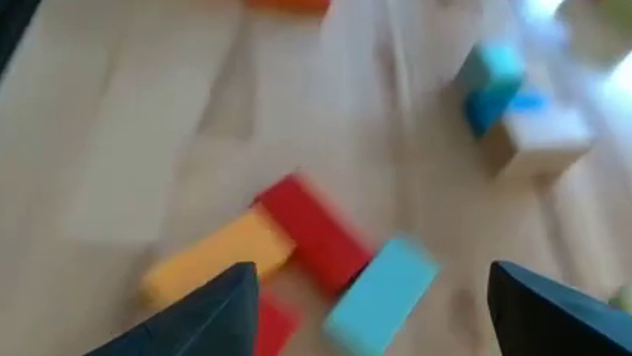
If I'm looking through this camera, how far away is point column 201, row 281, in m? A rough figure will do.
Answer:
0.20 m
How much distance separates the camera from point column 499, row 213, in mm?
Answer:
285 mm
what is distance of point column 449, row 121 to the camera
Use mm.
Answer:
319 mm
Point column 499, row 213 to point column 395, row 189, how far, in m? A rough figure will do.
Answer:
0.07 m
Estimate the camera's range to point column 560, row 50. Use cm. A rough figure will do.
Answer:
40 cm
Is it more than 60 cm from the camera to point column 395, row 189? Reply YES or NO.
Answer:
NO
